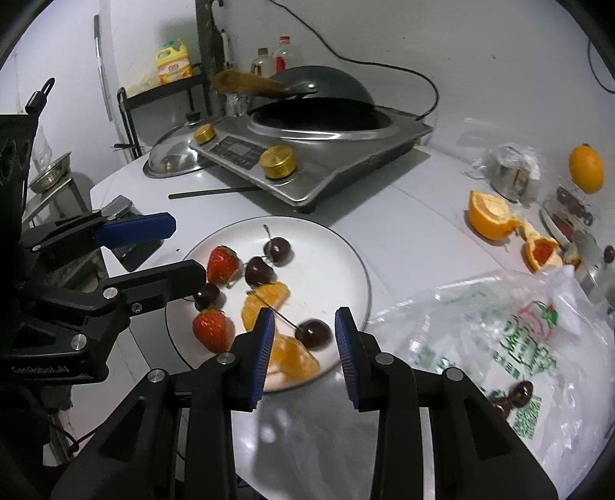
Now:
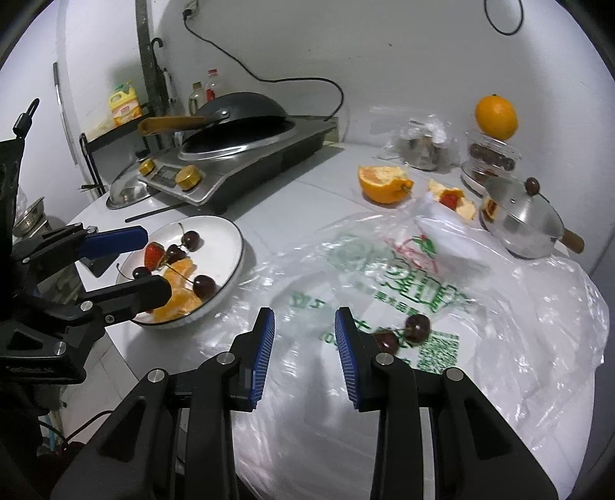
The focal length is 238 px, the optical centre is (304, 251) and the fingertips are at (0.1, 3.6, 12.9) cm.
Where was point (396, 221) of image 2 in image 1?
[531, 287]
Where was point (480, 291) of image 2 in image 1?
[567, 360]
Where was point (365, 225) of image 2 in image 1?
[503, 283]
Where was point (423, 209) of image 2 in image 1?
[558, 281]
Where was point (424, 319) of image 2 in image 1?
[530, 386]
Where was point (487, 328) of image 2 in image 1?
[563, 393]
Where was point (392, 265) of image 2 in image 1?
[505, 320]
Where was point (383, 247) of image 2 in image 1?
[504, 303]
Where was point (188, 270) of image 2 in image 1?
[282, 300]
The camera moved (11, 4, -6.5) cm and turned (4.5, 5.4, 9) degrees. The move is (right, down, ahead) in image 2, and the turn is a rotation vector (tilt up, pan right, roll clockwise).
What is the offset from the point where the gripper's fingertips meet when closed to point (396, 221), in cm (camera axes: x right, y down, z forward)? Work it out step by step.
Match in image 1: (531, 287)
Lens distortion: too large to triangulate
Depth: about 21.6 cm
Right of the camera: about 8.9 cm
Down from the camera: about -2.9 cm
Offset = (right, down, depth) - fingertips = (8.9, -2.9, 21.6) - (0.1, 3.6, 12.9) = (8.8, -6.5, 8.7) cm
Would the fingertips close on that exact spot? no
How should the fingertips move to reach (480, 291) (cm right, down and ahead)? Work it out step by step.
Match in image 1: (567, 360)
Lens distortion: too large to triangulate
Depth: about 19.1 cm
Right of the camera: about 18.0 cm
Down from the camera: about 4.1 cm
Offset = (right, down, depth) - fingertips = (18.0, 4.1, 19.1) - (0.1, 3.6, 12.9) = (17.9, 0.5, 6.2) cm
Would the fingertips close on that exact spot? no
